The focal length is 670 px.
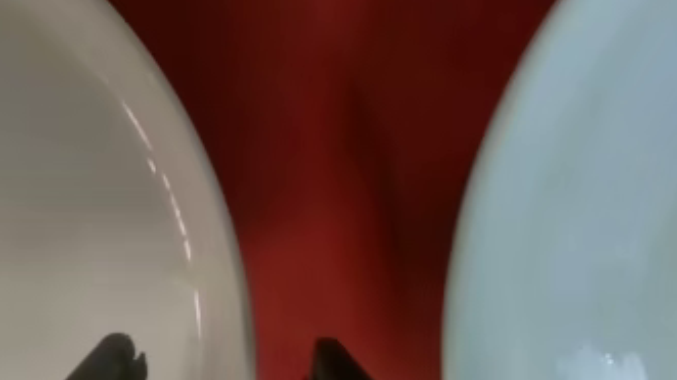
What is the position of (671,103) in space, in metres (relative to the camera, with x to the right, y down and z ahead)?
(0.053, -0.015, 0.118)

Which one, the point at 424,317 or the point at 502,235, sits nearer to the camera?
the point at 502,235

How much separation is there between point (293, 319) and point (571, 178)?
2.25 inches

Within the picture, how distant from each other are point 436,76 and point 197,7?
1.89 inches

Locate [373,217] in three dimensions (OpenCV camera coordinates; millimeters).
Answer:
(6, 5, 132)

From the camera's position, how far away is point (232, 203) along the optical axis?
13.1cm

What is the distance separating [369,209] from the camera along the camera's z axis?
0.13 meters

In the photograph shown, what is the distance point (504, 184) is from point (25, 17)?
95mm

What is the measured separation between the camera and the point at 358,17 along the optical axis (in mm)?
127

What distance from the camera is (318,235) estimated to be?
0.13m

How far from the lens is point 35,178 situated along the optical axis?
0.420ft

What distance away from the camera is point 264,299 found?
0.13 m

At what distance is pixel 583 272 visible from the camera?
125mm

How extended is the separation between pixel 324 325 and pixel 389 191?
0.097ft

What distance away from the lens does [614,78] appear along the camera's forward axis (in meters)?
0.11

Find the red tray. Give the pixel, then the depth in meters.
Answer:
(346, 27), 0.127 meters
